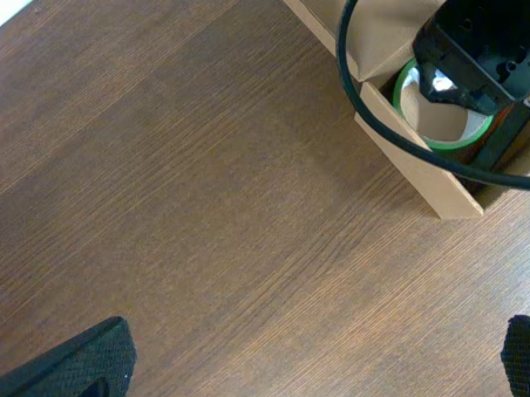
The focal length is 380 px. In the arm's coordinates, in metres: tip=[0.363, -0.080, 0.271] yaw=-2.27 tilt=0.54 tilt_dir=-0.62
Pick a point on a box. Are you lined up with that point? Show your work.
Box: pixel (394, 11)
Going straight down, the gripper lands at: (335, 259)
Gap right in the picture ~ 0.045 m
Gap up in the picture ~ 0.195 m
Picture right, in the arm's axes = (cos(yaw), sin(yaw)) = (cos(-2.27), sin(-2.27)) = (-0.644, -0.765)
Picture up, in the arm's axes = (-sin(yaw), cos(yaw)) = (0.765, -0.644)
Move = gap right * picture right + gap up * picture up = 0.045 * (-0.644, -0.765) + 0.195 * (0.765, -0.644) = (0.120, -0.160) m
New position = tip + move = (0.363, -0.080) + (0.120, -0.160) = (0.483, -0.240) m
Distance to move = sqrt(0.120**2 + (-0.160)**2) = 0.200 m
Lined up (within 0.02 m)? 0.200 >= 0.02, so no
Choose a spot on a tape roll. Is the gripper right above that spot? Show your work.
Tape roll: pixel (452, 125)
Going straight down, the gripper lands at: (335, 259)
Gap right in the picture ~ 0.114 m
Gap up in the picture ~ 0.132 m
Picture right, in the arm's axes = (cos(yaw), sin(yaw)) = (cos(-2.27), sin(-2.27)) = (-0.644, -0.765)
Picture up, in the arm's axes = (-sin(yaw), cos(yaw)) = (0.765, -0.644)
Move = gap right * picture right + gap up * picture up = 0.114 * (-0.644, -0.765) + 0.132 * (0.765, -0.644) = (0.028, -0.172) m
New position = tip + move = (0.363, -0.080) + (0.028, -0.172) = (0.391, -0.252) m
Distance to move = sqrt(0.028**2 + (-0.172)**2) = 0.174 m
Lined up (within 0.02 m)? 0.174 >= 0.02, so no
